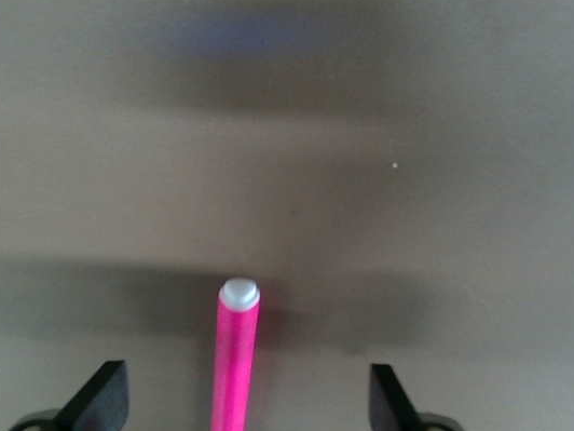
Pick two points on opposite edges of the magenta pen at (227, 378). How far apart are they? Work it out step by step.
True span ~ 1.6 cm
Endpoints: (214, 377), (251, 380)
Apparent span = sqrt((251 - 214)**2 + (380 - 377)**2) = 37 px
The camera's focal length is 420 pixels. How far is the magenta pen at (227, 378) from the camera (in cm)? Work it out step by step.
Depth = focal length * true span / apparent span = 420 * 1.6 / 37 = 18.2 cm
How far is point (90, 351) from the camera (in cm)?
18.5
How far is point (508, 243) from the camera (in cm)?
15.5
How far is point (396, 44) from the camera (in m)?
0.125
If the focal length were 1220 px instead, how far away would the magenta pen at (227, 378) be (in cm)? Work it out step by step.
Depth = focal length * true span / apparent span = 1220 * 1.6 / 37 = 52.8 cm
